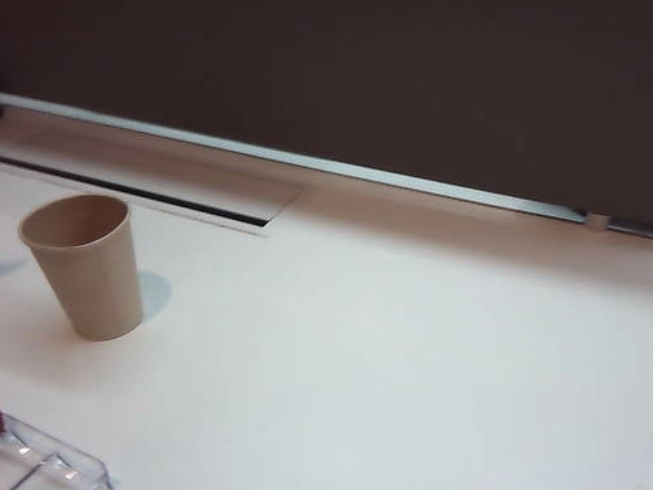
Query: How far away does the tan paper cup at (99, 269) sit from the point where this was shot, in cm? No need to be exact.
Result: 41
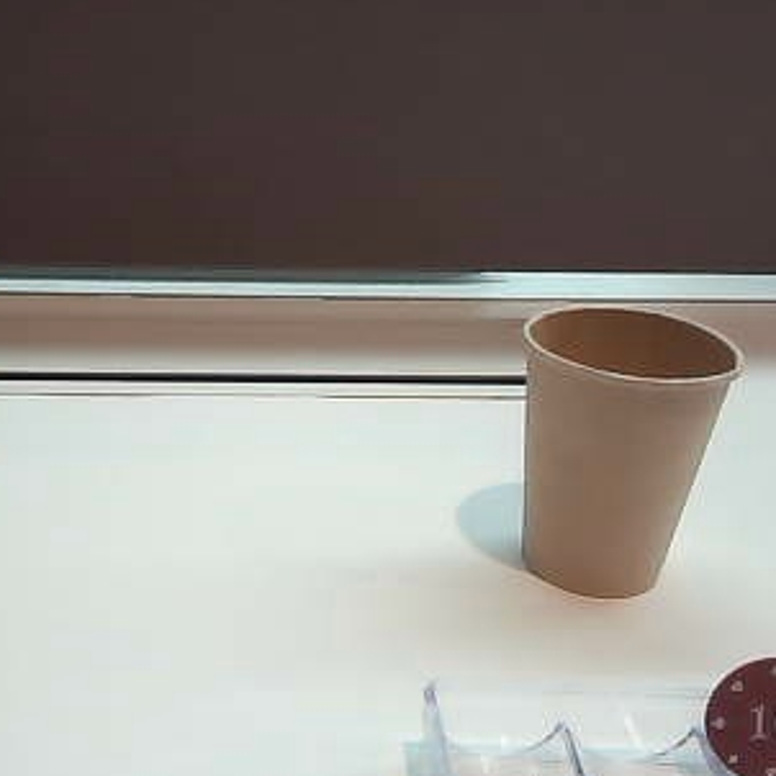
Query: How far away does the red chip at (772, 713) sit from the point where this was shot, in cm? No need to be exact.
Result: 34
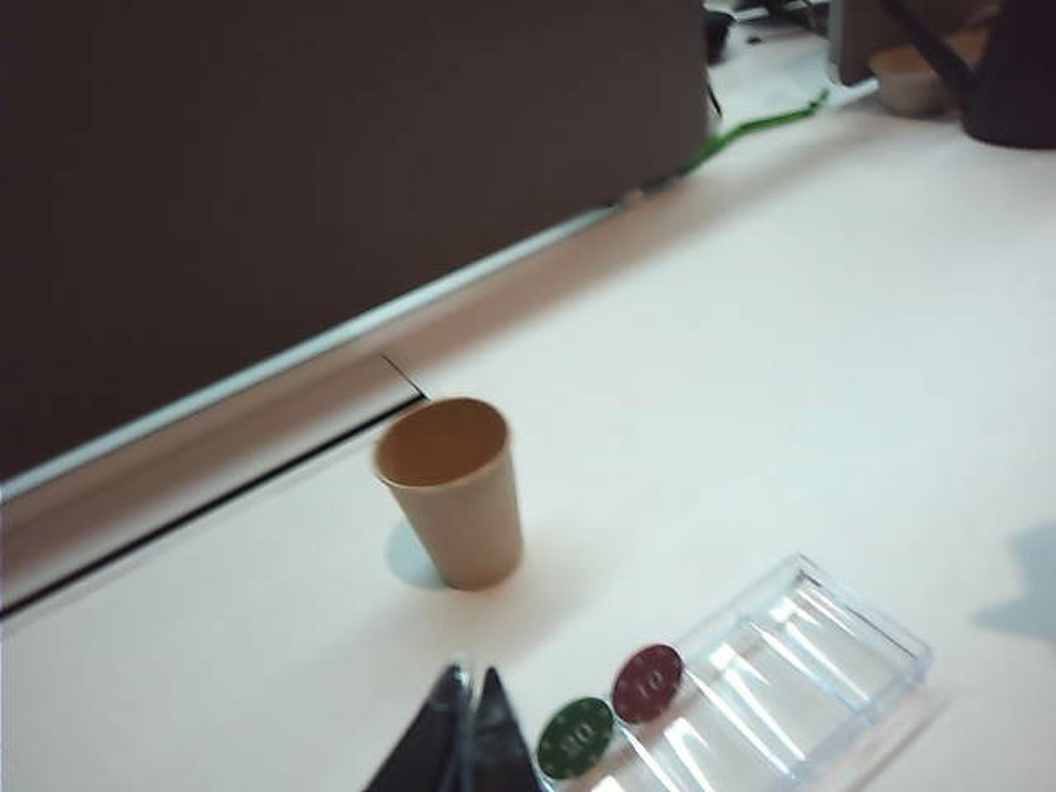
Query: How far away does the green chip at (578, 735) sit from the point where this was shot, in cm? No need to be exact.
Result: 32
